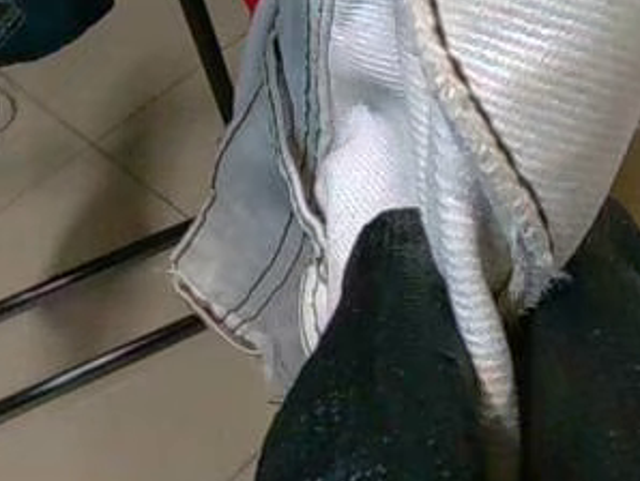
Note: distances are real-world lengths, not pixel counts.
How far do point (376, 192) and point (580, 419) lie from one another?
59 millimetres

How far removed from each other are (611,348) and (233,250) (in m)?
0.223

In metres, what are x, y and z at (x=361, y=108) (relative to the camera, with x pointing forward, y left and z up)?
(0.120, -0.006, 0.018)

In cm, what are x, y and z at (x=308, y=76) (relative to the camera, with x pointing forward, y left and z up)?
(13.9, 0.2, 2.7)

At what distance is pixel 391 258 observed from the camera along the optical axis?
7.0 cm

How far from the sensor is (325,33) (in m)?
0.122

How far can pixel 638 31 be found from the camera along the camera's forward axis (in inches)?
2.41

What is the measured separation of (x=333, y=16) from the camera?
4.60 inches

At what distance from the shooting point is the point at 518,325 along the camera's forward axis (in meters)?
0.071

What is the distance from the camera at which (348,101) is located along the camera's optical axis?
123 millimetres

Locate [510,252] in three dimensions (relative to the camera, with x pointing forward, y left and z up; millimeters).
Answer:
(69, -15, -1)

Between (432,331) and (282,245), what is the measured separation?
0.191 meters

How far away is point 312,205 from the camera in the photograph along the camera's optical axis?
0.508ft

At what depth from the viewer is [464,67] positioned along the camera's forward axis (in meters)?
0.064

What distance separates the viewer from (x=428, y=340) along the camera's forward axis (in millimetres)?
66
